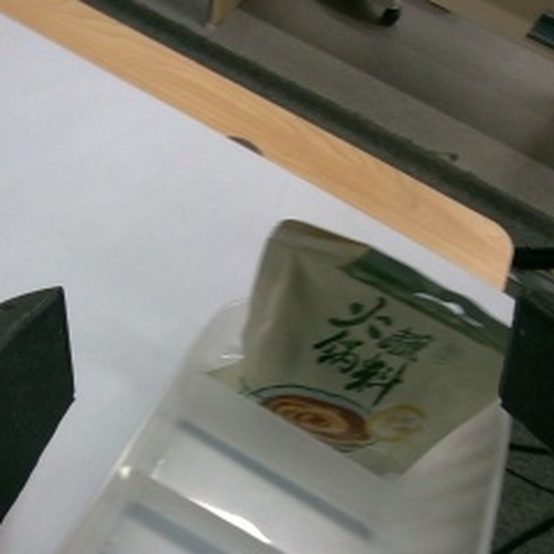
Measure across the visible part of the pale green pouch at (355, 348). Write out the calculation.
Actual size ≈ 11.8 cm
Edges: (254, 292), (474, 415)
Apparent size = √((474 - 254)² + (415 - 292)²) = 252 px
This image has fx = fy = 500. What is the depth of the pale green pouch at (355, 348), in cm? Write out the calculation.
Depth = focal length × actual size / apparent size = 500 × 11.8 / 252 = 23.4 cm
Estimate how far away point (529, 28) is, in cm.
115.4
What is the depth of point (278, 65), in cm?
147.1
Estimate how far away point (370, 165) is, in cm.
45.7
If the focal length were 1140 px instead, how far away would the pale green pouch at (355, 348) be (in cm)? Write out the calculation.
Depth = focal length × actual size / apparent size = 1140 × 11.8 / 252 = 53.4 cm
